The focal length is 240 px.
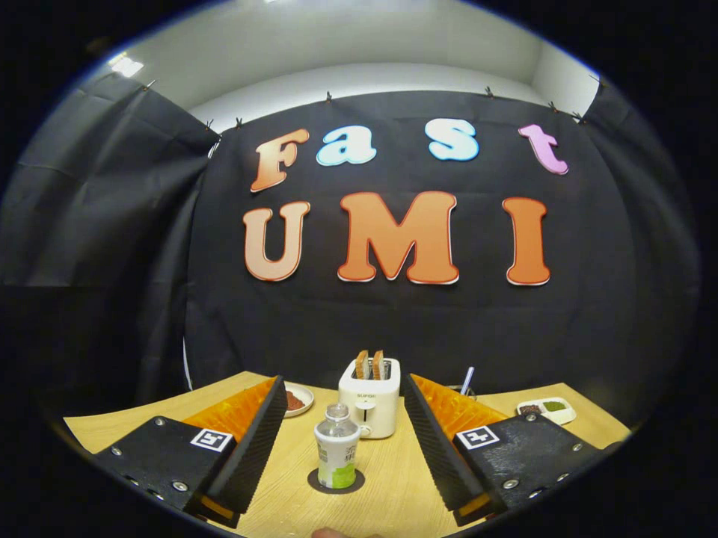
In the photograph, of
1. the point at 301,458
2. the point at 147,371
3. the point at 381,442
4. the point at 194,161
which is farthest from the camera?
the point at 194,161

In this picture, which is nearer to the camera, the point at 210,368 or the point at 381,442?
the point at 381,442

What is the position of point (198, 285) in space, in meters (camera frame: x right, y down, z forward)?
(-0.697, 0.078, 0.905)

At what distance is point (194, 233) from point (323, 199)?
0.692 metres

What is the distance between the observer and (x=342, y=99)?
0.883m

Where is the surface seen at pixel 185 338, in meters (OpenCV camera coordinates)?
(-0.803, 0.363, 0.892)

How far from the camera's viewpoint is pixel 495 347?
1.812ft

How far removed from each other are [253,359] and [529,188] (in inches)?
44.98

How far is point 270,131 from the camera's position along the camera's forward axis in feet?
3.204

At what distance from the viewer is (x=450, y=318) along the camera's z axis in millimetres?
595

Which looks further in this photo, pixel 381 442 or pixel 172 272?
pixel 172 272

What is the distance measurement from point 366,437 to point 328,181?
2.674 feet

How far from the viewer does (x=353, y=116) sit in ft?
2.705

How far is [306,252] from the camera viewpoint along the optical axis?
74.7 cm

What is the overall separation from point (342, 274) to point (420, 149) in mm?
528

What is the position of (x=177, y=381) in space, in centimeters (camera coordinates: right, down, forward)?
(-83.2, 59.1, 78.3)

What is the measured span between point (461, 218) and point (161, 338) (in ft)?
4.064

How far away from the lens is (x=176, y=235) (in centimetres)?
90.3

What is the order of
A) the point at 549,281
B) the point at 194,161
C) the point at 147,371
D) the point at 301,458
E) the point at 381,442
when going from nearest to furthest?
the point at 301,458 → the point at 381,442 → the point at 549,281 → the point at 147,371 → the point at 194,161

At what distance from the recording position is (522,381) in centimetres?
51.3

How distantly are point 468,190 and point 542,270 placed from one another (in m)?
0.336

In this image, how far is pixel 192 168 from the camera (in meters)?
0.988

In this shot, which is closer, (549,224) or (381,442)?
(381,442)
